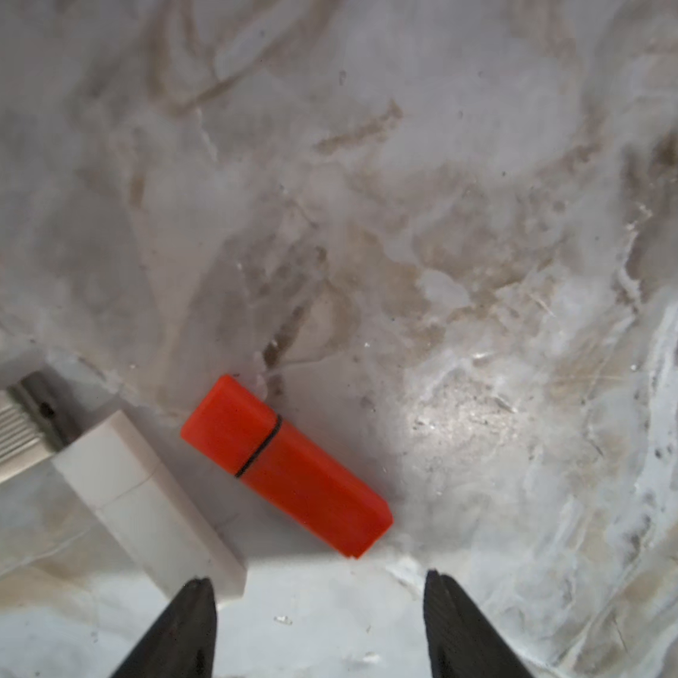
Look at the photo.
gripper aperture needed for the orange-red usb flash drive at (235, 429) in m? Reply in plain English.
My estimate is 0.017 m.

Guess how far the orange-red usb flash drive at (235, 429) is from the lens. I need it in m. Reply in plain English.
That's 0.091 m.

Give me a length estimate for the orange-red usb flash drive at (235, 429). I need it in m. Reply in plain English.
0.054 m, roughly.

